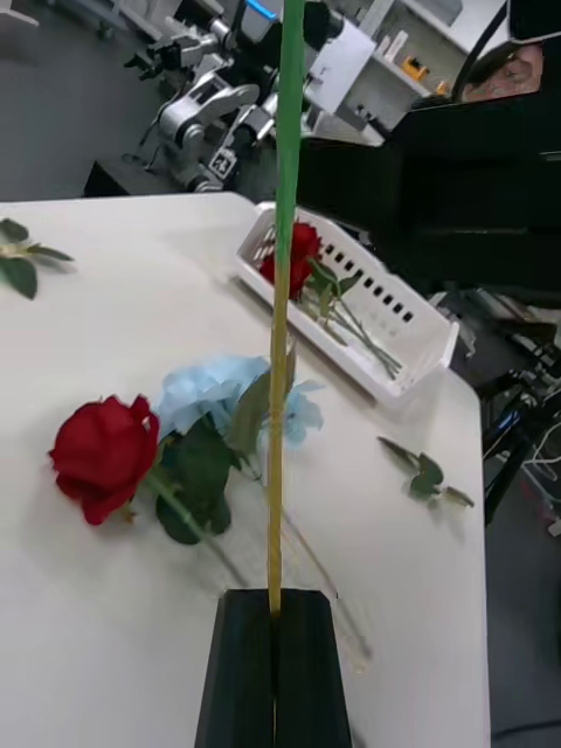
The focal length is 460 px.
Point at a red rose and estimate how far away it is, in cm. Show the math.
Position in the image: (102, 458)
Edge pixels: (61, 490), (151, 414)
Span in the image = √((151 - 61)² + (490 - 414)²) = 118 px
Physical span ≈ 8.4 cm
Distance = focal length · physical span / span in the image = 460 · 8.4 / 118 = 32.7 cm
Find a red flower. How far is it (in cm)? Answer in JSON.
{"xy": [304, 240], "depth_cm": 68.8}
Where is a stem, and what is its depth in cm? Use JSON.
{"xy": [151, 479], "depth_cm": 34.5}
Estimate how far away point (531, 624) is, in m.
1.861
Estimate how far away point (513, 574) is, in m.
2.040
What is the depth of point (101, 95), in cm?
341.0
